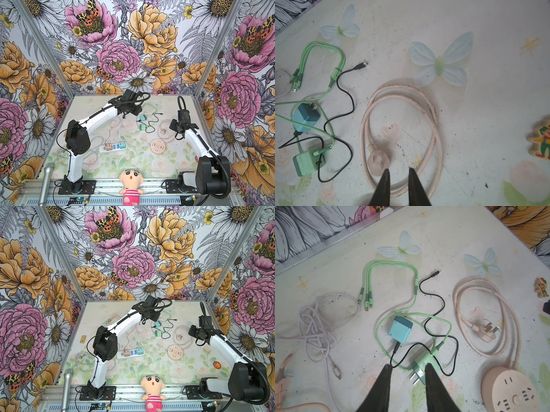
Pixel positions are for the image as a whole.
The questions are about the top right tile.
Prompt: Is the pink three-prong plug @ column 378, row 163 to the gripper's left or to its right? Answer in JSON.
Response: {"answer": "left"}

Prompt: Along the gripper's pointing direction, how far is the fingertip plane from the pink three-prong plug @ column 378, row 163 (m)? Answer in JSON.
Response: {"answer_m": 0.065}

